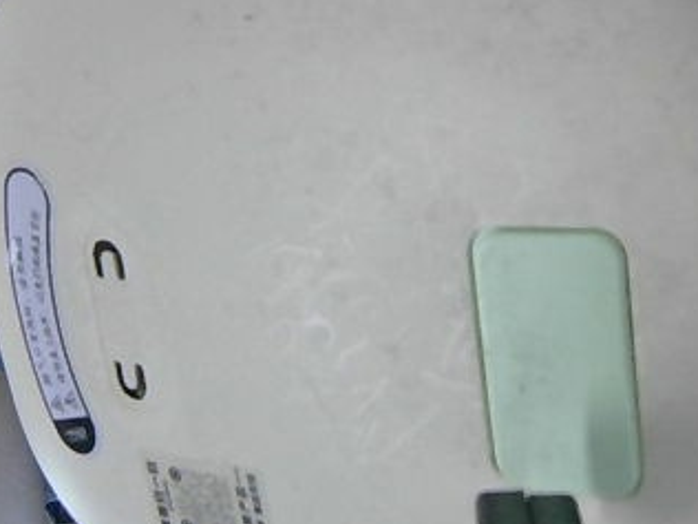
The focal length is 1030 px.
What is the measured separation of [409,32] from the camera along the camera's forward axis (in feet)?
0.53

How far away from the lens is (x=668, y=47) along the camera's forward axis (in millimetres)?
144

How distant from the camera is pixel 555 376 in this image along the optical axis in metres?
0.16

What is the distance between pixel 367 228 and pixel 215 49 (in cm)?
4.2

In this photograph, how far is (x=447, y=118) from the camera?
0.524 ft

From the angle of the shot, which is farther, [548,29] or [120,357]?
[120,357]

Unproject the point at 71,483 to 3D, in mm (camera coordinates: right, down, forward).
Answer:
(-61, 49, 241)

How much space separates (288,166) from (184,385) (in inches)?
2.16

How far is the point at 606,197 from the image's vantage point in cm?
15.2

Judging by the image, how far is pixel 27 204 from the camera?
0.714 ft

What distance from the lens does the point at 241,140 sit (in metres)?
0.18

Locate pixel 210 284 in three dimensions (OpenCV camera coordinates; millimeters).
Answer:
(-25, 4, 196)

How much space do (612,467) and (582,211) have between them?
43 mm

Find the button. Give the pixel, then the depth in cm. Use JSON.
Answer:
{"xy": [555, 341], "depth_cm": 16.2}

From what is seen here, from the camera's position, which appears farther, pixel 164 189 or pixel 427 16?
pixel 164 189

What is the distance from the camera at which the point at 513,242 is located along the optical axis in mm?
160

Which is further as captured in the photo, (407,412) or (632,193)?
(407,412)

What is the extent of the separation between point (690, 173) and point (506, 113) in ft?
0.10
